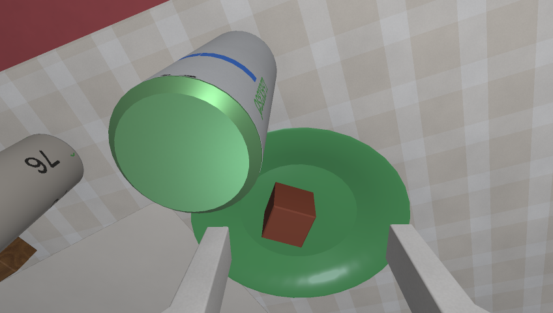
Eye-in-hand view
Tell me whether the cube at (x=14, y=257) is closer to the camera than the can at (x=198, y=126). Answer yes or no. No
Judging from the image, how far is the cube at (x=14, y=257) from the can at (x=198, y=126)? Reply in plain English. Approximately 32.7 centimetres.
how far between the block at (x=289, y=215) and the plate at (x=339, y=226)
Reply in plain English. I get 7.1 centimetres.
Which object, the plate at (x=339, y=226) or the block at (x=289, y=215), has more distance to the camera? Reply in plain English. That's the plate.
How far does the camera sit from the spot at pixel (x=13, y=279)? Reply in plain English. 34.0 centimetres or so.
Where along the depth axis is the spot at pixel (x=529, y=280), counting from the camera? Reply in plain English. Its depth is about 30.8 centimetres.
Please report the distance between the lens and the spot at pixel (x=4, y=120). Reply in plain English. Close to 24.6 centimetres.
